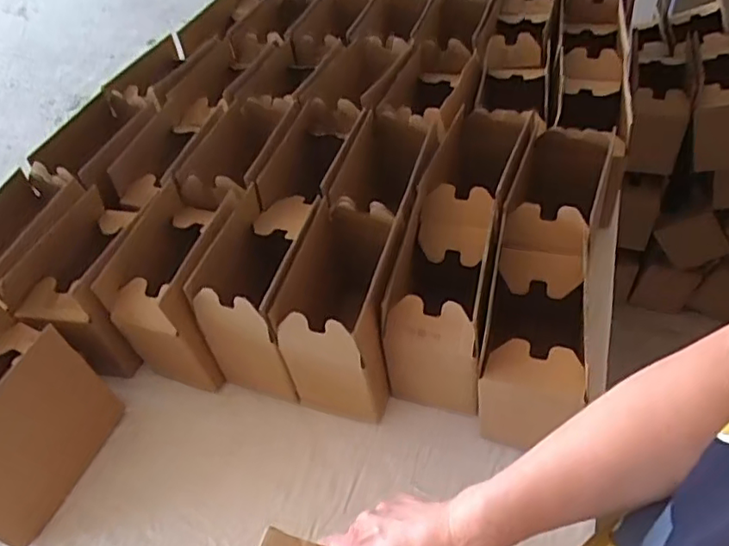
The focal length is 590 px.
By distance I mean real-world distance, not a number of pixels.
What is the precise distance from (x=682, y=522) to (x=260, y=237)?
57.3cm

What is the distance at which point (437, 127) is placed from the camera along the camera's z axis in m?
0.891

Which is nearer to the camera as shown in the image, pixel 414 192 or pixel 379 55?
pixel 414 192

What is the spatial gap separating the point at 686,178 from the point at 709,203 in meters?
0.113

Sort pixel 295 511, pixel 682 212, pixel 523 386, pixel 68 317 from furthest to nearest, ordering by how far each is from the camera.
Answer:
pixel 682 212
pixel 68 317
pixel 295 511
pixel 523 386

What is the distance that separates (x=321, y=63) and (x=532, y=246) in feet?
1.903

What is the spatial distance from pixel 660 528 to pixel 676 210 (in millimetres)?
1166

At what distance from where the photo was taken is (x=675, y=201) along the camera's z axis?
4.355 feet

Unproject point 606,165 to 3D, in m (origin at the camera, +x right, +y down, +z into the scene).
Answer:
(0.338, -0.150, 0.828)

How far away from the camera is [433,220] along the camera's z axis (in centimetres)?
76.9

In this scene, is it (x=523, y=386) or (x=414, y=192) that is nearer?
(x=523, y=386)

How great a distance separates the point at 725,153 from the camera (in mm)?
1206

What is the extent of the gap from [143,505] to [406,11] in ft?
3.445

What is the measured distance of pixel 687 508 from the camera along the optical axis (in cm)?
32.5

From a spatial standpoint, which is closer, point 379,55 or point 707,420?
point 707,420

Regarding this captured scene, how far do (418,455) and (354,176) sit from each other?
1.147 ft

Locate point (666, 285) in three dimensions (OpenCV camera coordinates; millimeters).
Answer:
(782, 32, 1536)

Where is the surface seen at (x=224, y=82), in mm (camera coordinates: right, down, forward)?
(-272, -371, 1152)

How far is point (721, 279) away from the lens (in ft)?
4.874

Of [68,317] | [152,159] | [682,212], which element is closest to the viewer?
[68,317]

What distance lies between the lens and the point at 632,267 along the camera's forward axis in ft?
4.989

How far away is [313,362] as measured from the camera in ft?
2.150

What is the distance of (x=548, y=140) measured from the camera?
0.821 meters
